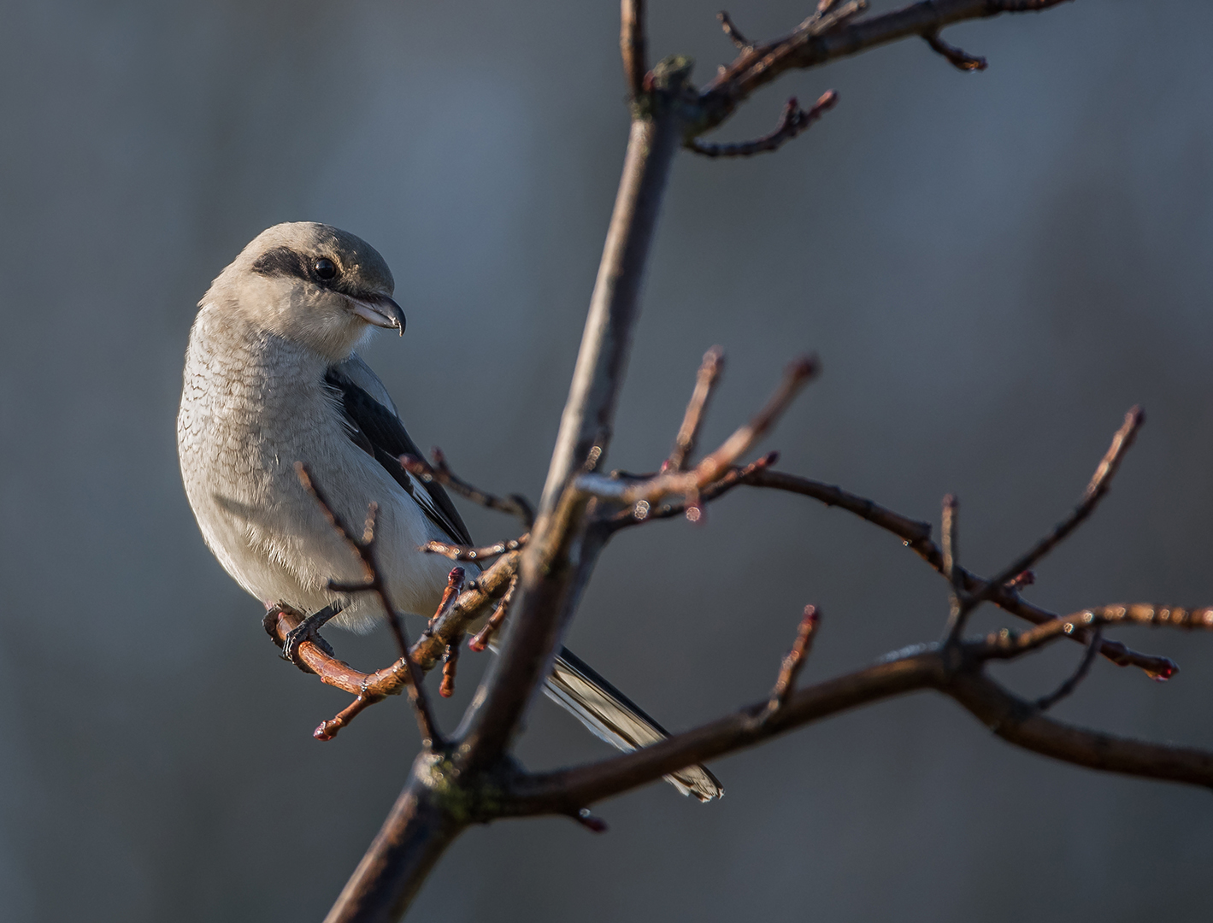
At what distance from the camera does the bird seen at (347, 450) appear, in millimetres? Around 441 millimeters.
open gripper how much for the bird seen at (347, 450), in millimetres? Around 64 millimeters.
